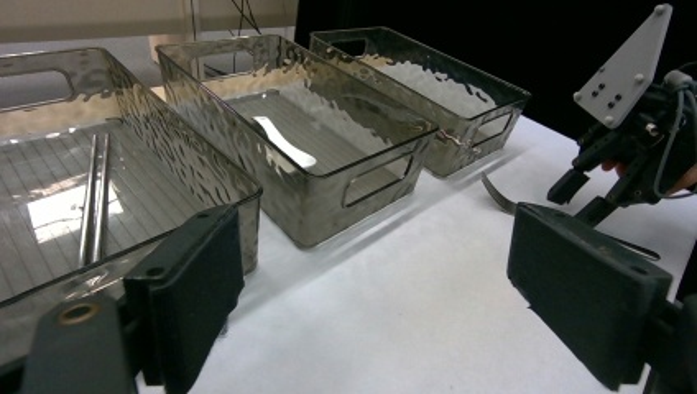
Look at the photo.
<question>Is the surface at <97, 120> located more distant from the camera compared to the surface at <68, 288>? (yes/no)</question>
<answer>Yes</answer>
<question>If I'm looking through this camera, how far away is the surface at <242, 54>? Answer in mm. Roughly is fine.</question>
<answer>Roughly 449 mm</answer>
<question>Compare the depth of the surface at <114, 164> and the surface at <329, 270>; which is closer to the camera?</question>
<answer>The surface at <329, 270></answer>
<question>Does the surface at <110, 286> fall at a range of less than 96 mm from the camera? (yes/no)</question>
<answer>No</answer>
